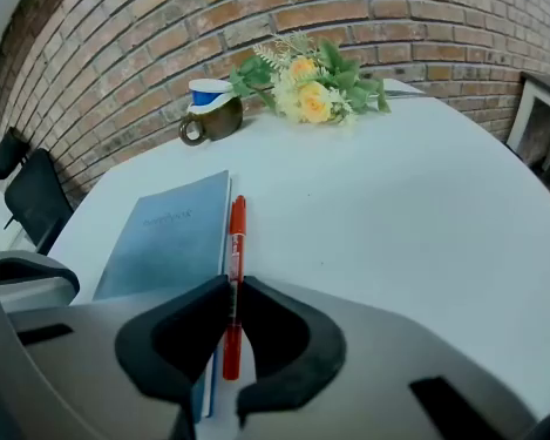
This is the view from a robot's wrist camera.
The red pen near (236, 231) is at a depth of 144 mm.
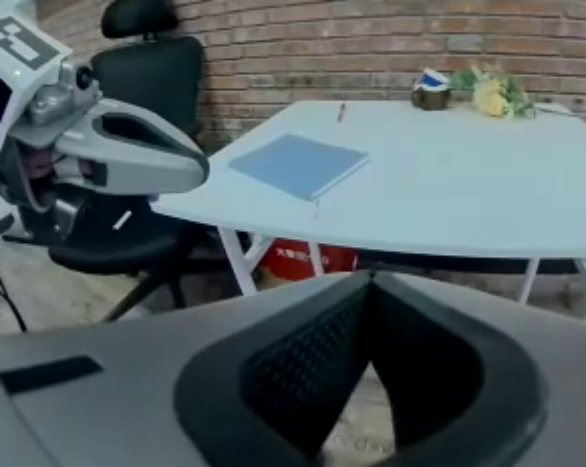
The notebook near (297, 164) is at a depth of 531 mm.
